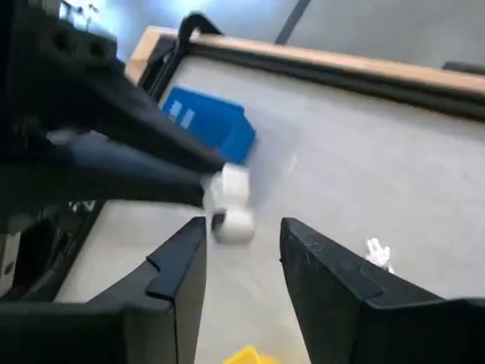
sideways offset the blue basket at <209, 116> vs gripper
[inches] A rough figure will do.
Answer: 1 to the left
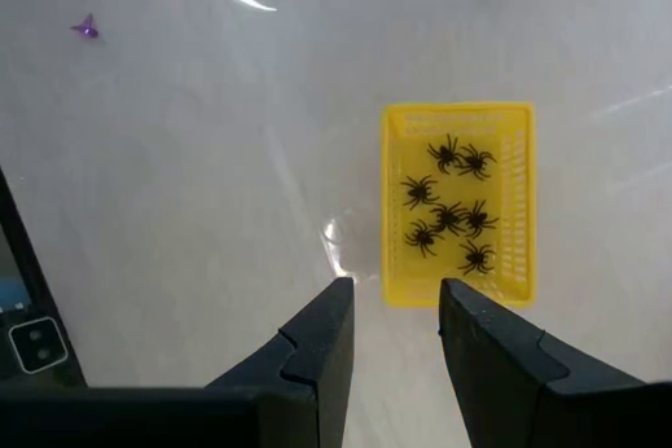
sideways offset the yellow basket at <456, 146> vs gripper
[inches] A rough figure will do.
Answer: 3 to the right
